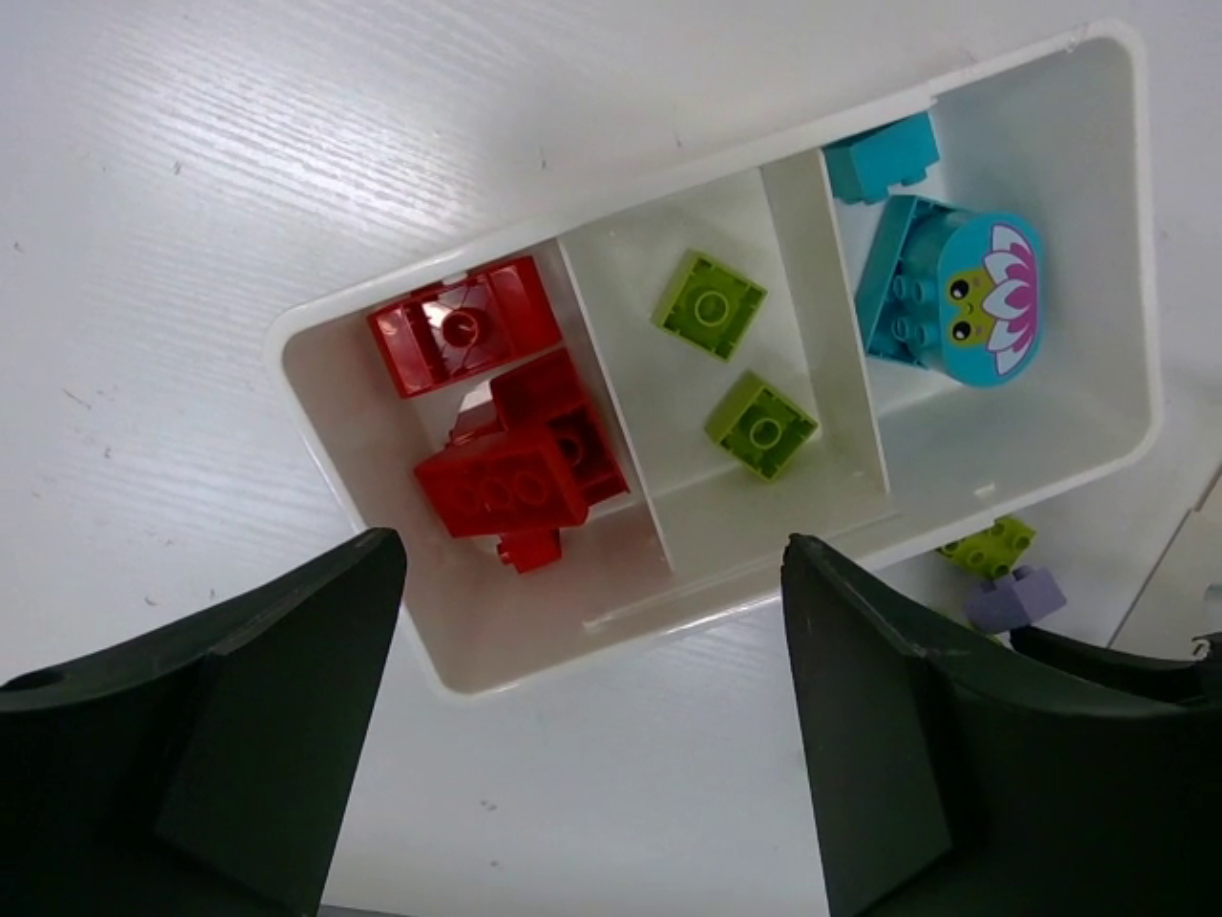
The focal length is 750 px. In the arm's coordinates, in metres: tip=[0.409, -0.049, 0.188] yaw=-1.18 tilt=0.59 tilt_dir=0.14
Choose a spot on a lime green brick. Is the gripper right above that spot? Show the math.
Lime green brick: at (757, 425)
Going straight down, the gripper lands at: (539, 406)
Offset right in the image ~ 0.089 m
Offset up in the image ~ -0.016 m
Image right, in the arm's axes = (cos(yaw), sin(yaw)) = (cos(-1.18), sin(-1.18)) = (0.381, -0.925)
Image up, in the arm's axes = (-sin(yaw), cos(yaw)) = (0.925, 0.381)
Move = offset right * image right + offset up * image up = 0.089 * (0.381, -0.925) + (-0.016) * (0.925, 0.381) = (0.019, -0.088) m
Goal = tip + move = (0.409, -0.049) + (0.019, -0.088) = (0.428, -0.137) m
Distance to move = sqrt(0.019**2 + (-0.088)**2) = 0.090 m
Lined up (within 0.02 m)? 0.090 >= 0.02, so no
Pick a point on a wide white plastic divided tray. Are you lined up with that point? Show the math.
Wide white plastic divided tray: at (919, 459)
Going straight down, the gripper lands at: (539, 406)
Offset right in the image ~ 0.150 m
Offset up in the image ~ -0.027 m
Image right, in the arm's axes = (cos(yaw), sin(yaw)) = (cos(-1.18), sin(-1.18)) = (0.381, -0.925)
Image up, in the arm's axes = (-sin(yaw), cos(yaw)) = (0.925, 0.381)
Move = offset right * image right + offset up * image up = 0.150 * (0.381, -0.925) + (-0.027) * (0.925, 0.381) = (0.032, -0.149) m
Goal = tip + move = (0.409, -0.049) + (0.032, -0.149) = (0.441, -0.198) m
Distance to move = sqrt(0.032**2 + (-0.149)**2) = 0.152 m
Lined up (within 0.02 m)? 0.152 >= 0.02, so no
